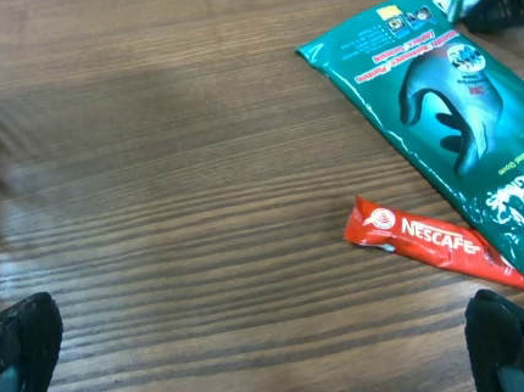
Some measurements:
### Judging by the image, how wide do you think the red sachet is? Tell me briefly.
2.8 centimetres or so.

